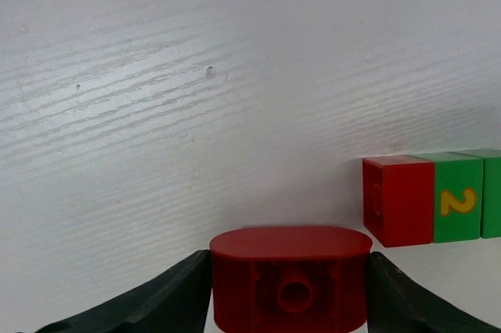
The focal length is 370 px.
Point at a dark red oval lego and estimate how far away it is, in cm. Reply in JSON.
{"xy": [287, 280], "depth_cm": 12.7}
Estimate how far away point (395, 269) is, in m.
0.121
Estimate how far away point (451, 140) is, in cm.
16.0
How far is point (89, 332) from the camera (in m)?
0.070
